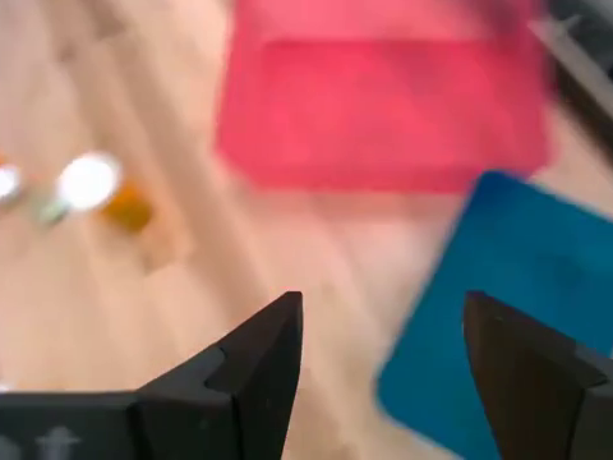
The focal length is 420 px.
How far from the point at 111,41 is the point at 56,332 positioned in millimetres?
297

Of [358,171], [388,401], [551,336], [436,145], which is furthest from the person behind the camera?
[436,145]

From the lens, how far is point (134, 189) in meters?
0.354

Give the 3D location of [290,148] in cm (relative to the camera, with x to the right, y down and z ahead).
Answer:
(-1.4, -7.5, 38.5)

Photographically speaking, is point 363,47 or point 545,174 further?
point 363,47

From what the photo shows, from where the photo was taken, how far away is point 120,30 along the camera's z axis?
0.447 meters

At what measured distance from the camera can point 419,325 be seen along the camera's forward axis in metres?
0.313

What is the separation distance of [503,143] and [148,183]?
32.6 centimetres

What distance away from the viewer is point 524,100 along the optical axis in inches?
12.83

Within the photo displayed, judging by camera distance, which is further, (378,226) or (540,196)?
(378,226)

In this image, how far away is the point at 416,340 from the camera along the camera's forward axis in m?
0.309

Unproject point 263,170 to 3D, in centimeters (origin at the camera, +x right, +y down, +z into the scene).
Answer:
(-3.3, -4.7, 33.0)

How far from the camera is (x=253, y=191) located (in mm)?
375

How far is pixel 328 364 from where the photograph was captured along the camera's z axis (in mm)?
322

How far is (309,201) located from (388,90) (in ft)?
0.451

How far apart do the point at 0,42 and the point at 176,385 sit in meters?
0.541

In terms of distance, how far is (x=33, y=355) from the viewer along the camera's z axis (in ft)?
1.127
